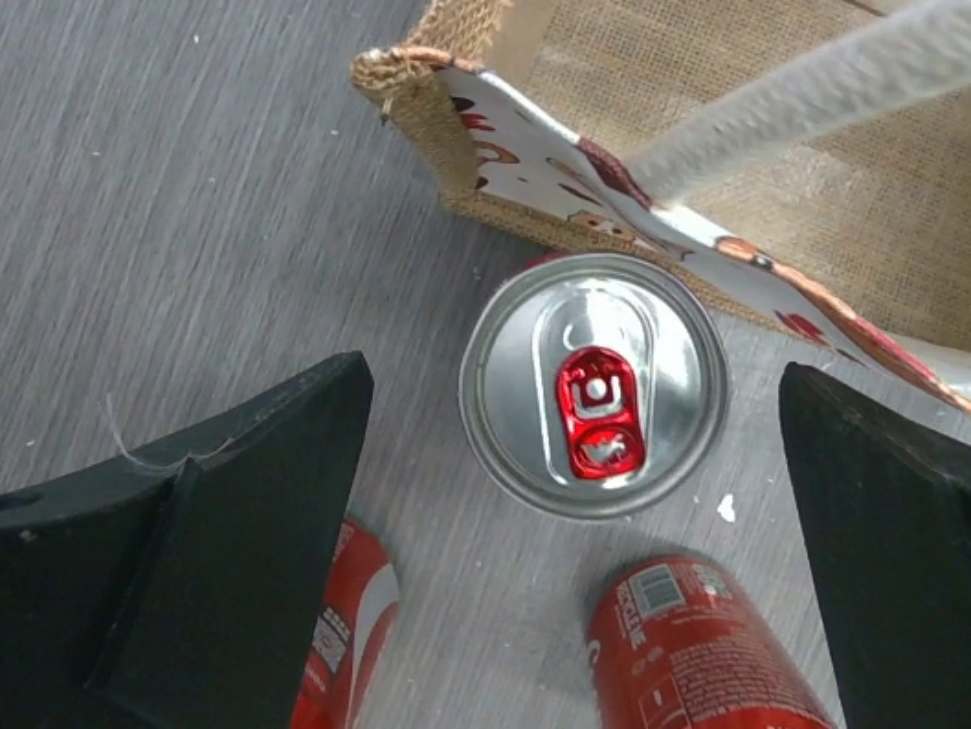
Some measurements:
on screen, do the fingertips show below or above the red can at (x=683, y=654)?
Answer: above
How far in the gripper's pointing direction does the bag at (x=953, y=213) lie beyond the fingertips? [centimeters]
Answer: roughly 11.9 cm
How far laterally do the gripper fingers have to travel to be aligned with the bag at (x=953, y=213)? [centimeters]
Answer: 14.6 cm to the right
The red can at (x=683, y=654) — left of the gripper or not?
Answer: no
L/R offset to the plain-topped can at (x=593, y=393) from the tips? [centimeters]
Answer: 0.4 cm to the right
